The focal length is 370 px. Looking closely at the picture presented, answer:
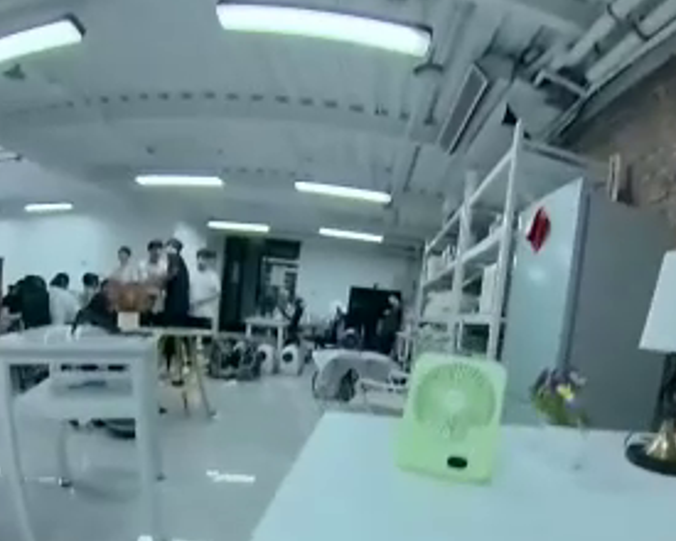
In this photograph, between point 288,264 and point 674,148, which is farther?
point 288,264

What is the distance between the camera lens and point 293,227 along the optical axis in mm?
5078

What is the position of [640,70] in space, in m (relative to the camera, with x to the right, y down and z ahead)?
(1.508, -1.256, 1.602)

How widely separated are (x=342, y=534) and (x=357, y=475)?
13.5 centimetres

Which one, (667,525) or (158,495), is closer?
(667,525)

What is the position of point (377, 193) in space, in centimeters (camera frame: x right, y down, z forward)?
(44.2, -93.1, 462.4)

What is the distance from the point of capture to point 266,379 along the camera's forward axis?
193.83 inches

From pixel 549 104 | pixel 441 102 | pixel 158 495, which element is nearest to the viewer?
pixel 158 495

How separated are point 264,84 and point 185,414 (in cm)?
291.7

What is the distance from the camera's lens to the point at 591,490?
1.148 ft

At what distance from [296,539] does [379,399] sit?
1890 mm

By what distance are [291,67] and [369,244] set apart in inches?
86.49

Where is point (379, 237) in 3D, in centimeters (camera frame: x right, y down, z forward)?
(49.9, -41.5, 473.4)

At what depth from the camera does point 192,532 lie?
54.56 inches

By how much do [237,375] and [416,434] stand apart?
15.493 feet

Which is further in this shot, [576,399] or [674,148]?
[674,148]

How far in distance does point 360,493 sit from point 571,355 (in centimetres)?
101.7

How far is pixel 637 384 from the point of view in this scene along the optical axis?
3.353 ft

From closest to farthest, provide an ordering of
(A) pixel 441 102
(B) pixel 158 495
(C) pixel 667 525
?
1. (C) pixel 667 525
2. (B) pixel 158 495
3. (A) pixel 441 102

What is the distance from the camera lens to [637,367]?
1.03m

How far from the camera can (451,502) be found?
0.34m

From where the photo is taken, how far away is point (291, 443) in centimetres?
260.3

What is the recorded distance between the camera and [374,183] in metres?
4.73
